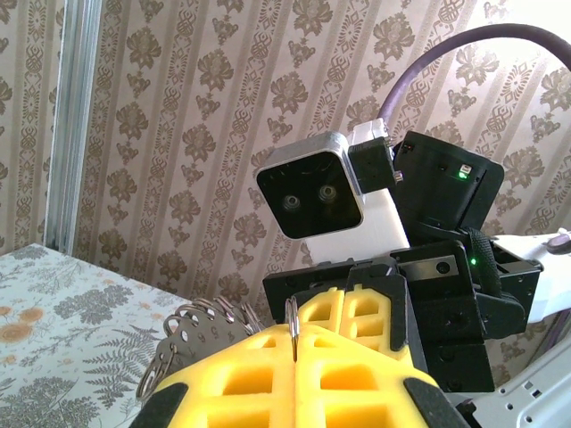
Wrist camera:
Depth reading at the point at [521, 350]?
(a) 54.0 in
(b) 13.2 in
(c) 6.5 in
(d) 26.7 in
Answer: d
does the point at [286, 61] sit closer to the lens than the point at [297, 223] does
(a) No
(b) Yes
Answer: a
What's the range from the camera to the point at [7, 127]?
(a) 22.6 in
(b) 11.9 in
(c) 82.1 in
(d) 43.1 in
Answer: a
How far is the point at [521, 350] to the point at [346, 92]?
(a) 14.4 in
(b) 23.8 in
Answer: b
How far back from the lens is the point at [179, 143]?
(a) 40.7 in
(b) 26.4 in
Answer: b
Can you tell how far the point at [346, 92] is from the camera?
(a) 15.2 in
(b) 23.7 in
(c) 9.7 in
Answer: b
